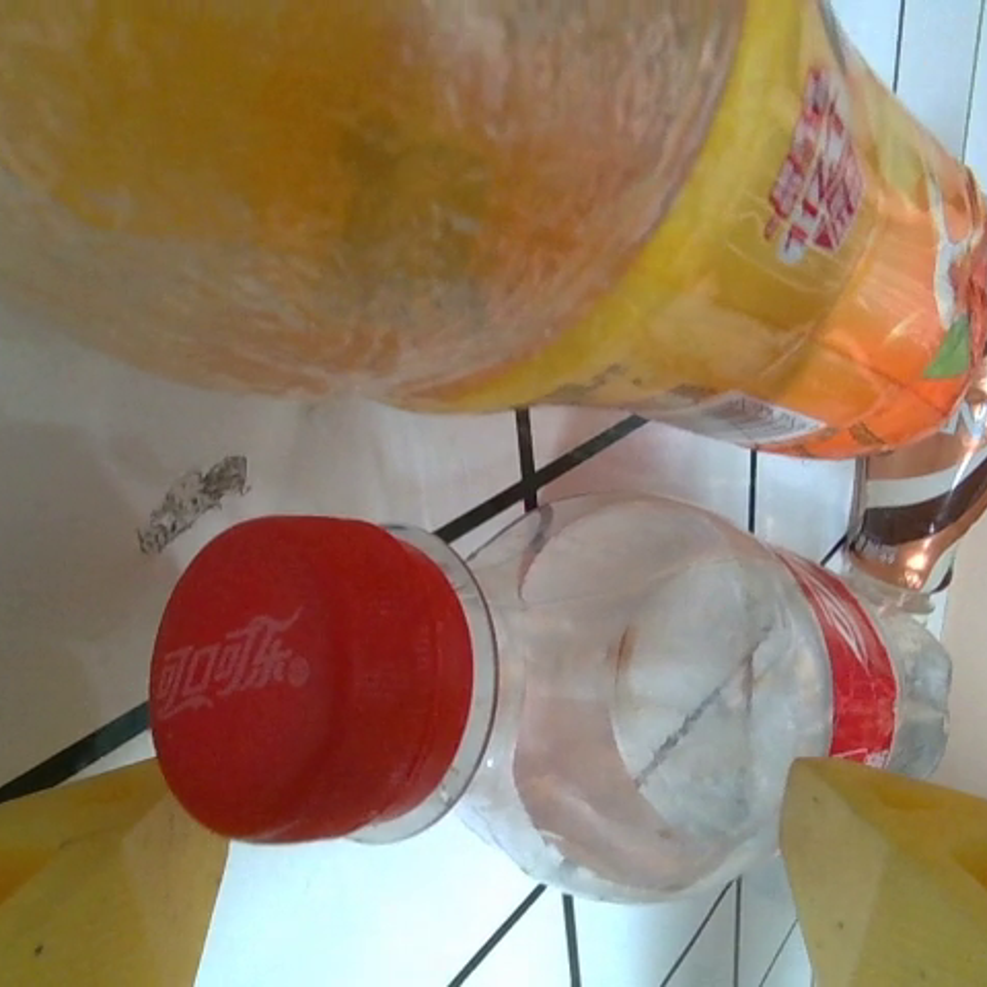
**Which side edge of the image does the small bottle near <603, 687> manage to be nearer to than the red cap near <311, 679>, right or left?
Options: left | right**
right

**In the camera image, which one lacks the other on its left side: the small bottle near <603, 687> or the red cap near <311, 679>?
Options: the red cap | the small bottle**
the red cap

